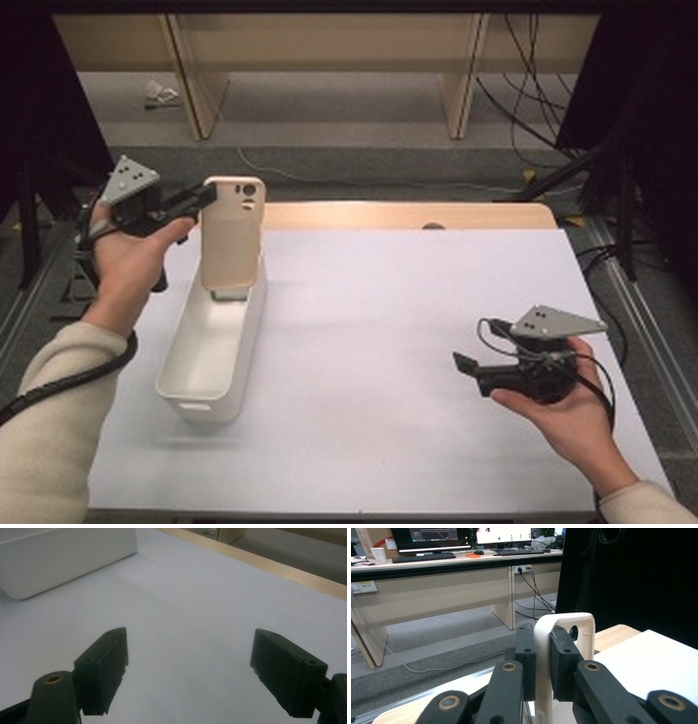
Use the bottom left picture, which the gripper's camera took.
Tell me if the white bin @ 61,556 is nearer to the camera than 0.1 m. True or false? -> false
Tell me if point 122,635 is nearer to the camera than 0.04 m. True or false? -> false
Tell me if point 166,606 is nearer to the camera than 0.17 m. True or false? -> false
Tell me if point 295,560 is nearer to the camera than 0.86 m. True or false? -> false
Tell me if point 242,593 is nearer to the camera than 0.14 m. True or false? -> false
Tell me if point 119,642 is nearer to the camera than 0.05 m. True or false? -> false
